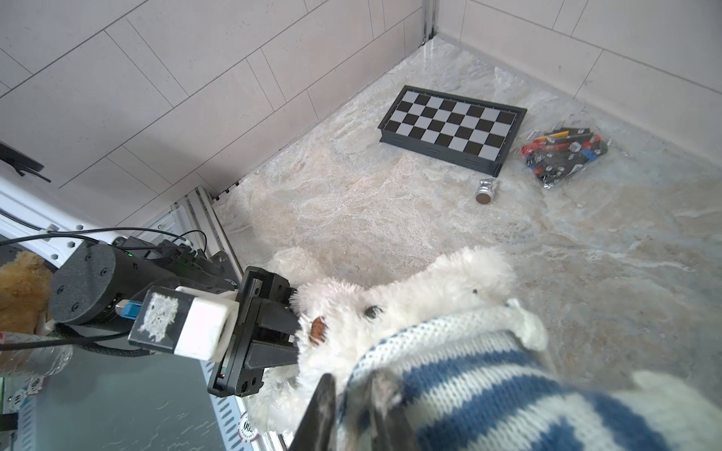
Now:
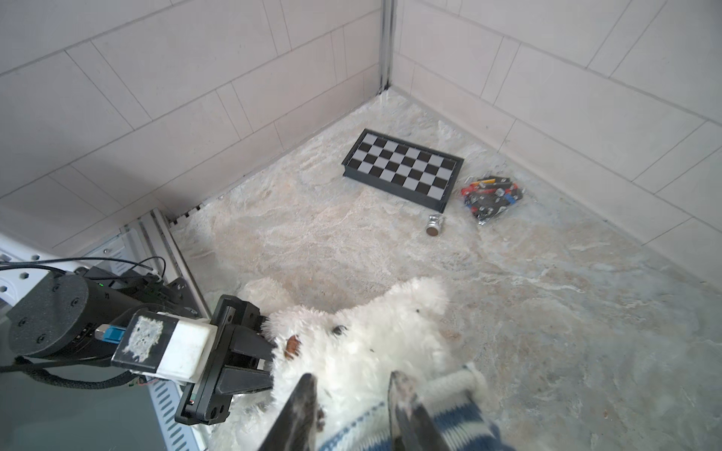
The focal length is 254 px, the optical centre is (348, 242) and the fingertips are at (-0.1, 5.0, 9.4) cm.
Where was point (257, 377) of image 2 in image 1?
[286, 353]
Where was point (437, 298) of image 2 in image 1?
[500, 274]
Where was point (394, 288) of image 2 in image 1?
[440, 261]
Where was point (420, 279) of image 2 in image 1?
[475, 250]
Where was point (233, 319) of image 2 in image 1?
[260, 292]
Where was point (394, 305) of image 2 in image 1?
[443, 283]
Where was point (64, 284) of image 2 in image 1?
[95, 253]
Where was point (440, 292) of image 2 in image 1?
[505, 266]
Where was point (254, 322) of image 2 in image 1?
[282, 295]
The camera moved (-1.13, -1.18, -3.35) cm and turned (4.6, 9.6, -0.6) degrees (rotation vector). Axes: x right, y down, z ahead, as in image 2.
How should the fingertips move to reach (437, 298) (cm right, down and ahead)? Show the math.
Same point in image 1: (500, 274)
Lens distortion: small, but non-square pixels can throw off triangulation
Estimated depth ≈ 16.8 cm
Right of the camera ≈ 5.9 cm
Down from the camera ≈ 3.5 cm
From the fingertips = (right, down, depth) − fingertips = (5.9, 3.5, 16.8) − (-0.1, 5.0, 9.4) = (6.0, -1.5, 7.4) cm
Between the fingers? no
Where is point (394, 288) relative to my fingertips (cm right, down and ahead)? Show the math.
Same point in image 1: (440, 261)
Lens distortion: small, but non-square pixels can throw off triangulation
Estimated depth ≈ 18.4 cm
Right of the camera = (x − centre x) × depth ÷ focal length = (394 − 348) × 18.4 ÷ 254 = 3.3 cm
Down from the camera = (y − centre y) × depth ÷ focal length = (288 − 242) × 18.4 ÷ 254 = 3.3 cm
From the fingertips = (right, down, depth) − fingertips = (3.3, 3.3, 18.4) − (-0.1, 5.0, 9.4) = (3.4, -1.7, 9.0) cm
Between the fingers? no
